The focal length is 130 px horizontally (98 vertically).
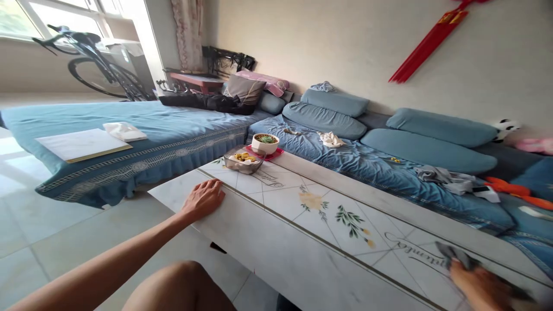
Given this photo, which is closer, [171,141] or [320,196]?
[320,196]

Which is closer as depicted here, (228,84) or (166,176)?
(166,176)

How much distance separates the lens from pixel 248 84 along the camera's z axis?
4.615 feet

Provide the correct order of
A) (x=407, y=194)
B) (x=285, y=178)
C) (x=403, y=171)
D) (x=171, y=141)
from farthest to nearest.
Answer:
(x=403, y=171), (x=407, y=194), (x=171, y=141), (x=285, y=178)

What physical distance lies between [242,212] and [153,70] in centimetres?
236.1

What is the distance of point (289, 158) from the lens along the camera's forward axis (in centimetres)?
72.4

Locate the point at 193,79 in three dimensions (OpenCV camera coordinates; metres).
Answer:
(-0.889, -1.152, 1.557)

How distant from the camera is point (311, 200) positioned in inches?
20.33

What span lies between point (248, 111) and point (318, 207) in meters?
1.253

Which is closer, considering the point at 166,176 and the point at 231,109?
the point at 166,176

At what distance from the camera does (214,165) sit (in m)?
0.588

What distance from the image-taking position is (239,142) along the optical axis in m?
1.195

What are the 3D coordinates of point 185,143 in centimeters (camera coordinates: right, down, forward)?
(-51.1, -9.0, 81.7)

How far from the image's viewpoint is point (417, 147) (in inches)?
47.91

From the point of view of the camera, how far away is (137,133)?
666 mm

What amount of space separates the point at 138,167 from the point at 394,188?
153.3 centimetres

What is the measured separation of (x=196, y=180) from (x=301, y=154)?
0.785 metres

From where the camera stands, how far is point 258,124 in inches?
48.48

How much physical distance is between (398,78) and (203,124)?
1.685 m

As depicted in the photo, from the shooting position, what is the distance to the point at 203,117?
3.631 ft

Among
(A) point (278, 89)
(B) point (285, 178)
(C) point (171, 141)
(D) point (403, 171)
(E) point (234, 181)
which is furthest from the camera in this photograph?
(A) point (278, 89)

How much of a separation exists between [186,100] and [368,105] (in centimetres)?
173.1

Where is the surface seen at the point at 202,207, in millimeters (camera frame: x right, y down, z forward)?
(-187, 192, 372)
